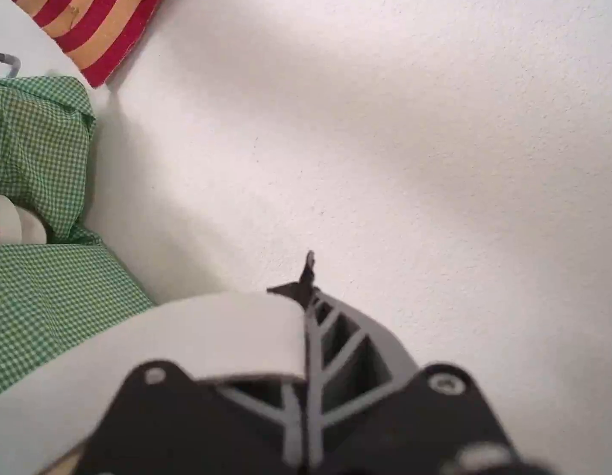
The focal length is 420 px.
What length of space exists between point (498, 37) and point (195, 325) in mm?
405

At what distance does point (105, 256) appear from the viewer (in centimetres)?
51.6

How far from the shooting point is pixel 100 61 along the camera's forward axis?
1.800 feet

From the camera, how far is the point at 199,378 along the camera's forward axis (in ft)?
0.298

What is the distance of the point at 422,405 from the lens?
0.075 meters

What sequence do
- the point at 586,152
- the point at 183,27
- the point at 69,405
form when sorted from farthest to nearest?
the point at 183,27
the point at 586,152
the point at 69,405

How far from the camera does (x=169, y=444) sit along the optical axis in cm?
6.5

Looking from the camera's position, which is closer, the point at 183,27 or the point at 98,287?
the point at 98,287

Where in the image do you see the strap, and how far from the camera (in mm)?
(172, 344), 101 mm

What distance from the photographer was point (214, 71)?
0.494 meters

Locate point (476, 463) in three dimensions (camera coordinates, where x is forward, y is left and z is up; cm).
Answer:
(6.2, -2.6, -3.4)

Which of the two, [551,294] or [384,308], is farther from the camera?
[384,308]

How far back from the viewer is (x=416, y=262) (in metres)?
0.413

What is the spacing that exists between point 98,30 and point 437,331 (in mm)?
607

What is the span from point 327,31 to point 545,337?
38.1 cm

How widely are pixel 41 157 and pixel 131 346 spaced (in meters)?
0.483

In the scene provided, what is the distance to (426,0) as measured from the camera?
1.300 ft

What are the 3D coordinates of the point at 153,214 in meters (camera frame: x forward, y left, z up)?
(0.533, 0.199, 0.027)
